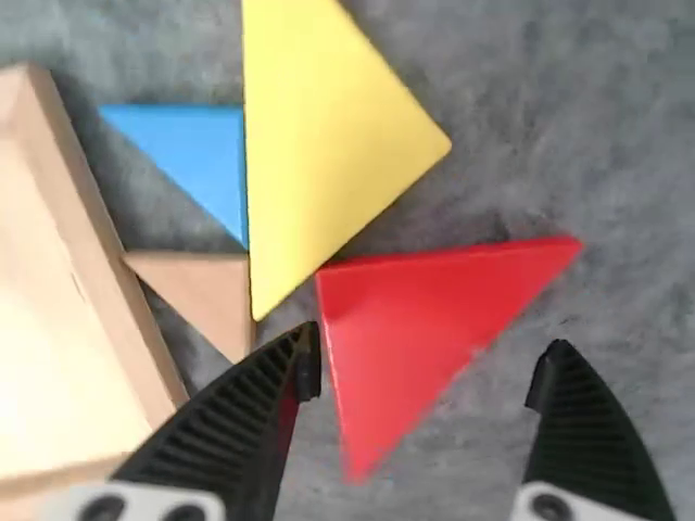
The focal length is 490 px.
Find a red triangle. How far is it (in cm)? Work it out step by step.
Pixel: (424, 326)
Endpoints: (356, 258), (467, 364)
Span in the image = √((467 - 356)² + (364 - 258)²) = 153 px
True span ≈ 4.2 cm
Depth = focal length · true span / span in the image = 490 · 4.2 / 153 = 13.5 cm
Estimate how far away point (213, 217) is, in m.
0.132
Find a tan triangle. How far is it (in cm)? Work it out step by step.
Pixel: (202, 293)
Endpoints: (178, 312), (231, 254)
Span in the image = √((231 - 178)² + (312 - 254)²) = 79 px
True span ≈ 2.2 cm
Depth = focal length · true span / span in the image = 490 · 2.2 / 79 = 13.6 cm
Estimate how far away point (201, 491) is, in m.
0.076
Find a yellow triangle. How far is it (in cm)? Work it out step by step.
Pixel: (314, 140)
Endpoints: (246, 160), (446, 154)
Span in the image = √((446 - 246)² + (160 - 154)²) = 200 px
True span ≈ 4.8 cm
Depth = focal length · true span / span in the image = 490 · 4.8 / 200 = 11.8 cm
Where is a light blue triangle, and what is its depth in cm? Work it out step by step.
Pixel: (190, 159)
Endpoints: (171, 179), (238, 106)
Span in the image = √((238 - 171)² + (179 - 106)²) = 99 px
True span ≈ 2.4 cm
Depth = focal length · true span / span in the image = 490 · 2.4 / 99 = 11.9 cm
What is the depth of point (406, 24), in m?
0.116
